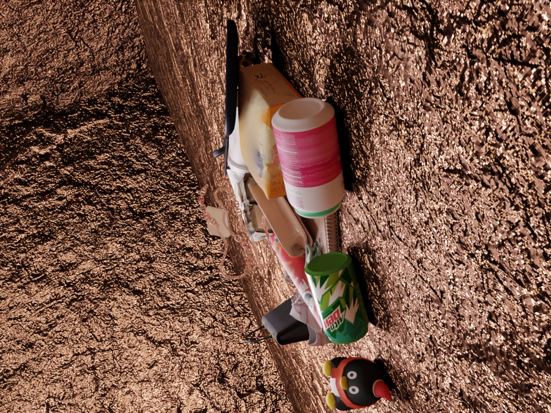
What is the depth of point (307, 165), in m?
0.729
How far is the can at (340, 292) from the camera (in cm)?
92.2
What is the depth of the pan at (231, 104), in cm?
99.5
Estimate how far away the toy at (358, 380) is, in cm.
98.0
